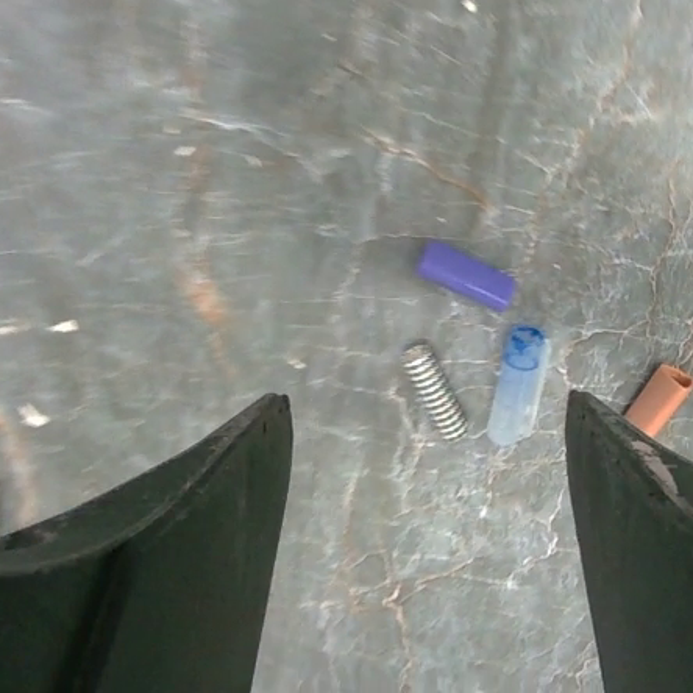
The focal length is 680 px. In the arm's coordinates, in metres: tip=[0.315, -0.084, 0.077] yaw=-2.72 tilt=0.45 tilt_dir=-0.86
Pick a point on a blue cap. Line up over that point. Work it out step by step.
Blue cap: pixel (450, 267)
Where the gripper would land: (456, 286)
Error right in the image ≈ -0.003 m
Error up in the image ≈ 0.006 m
Image right, in the arm's axes = (cos(yaw), sin(yaw)) = (cos(-2.72), sin(-2.72)) = (-0.912, -0.409)
Image up, in the arm's axes = (-sin(yaw), cos(yaw)) = (0.409, -0.912)
Move = error right × image right + error up × image up = -0.003 × (-0.912, -0.409) + 0.006 × (0.409, -0.912) = (0.005, -0.004) m
Target = tip + move = (0.315, -0.084) + (0.005, -0.004) = (0.320, -0.088) m
Distance to move = √(0.005² + (-0.004)²) = 0.006 m
Lined up to begin with (within 0.02 m)? 0.006 < 0.02, so yes
